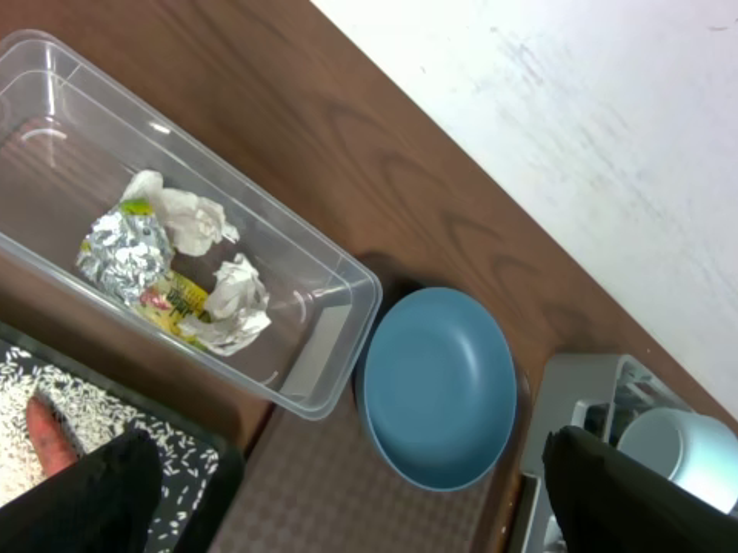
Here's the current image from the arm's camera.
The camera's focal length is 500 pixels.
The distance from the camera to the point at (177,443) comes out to 40.3 cm.
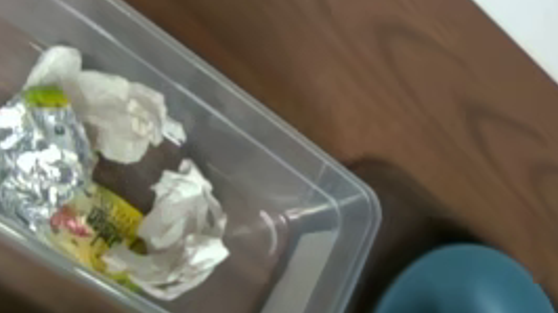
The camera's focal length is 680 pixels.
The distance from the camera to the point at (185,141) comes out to 46.0 cm.
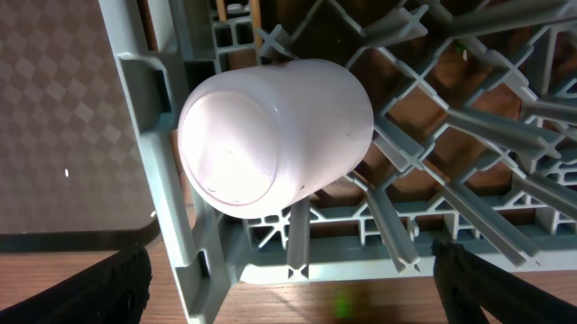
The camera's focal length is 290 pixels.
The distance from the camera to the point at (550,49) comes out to 17.1 cm.
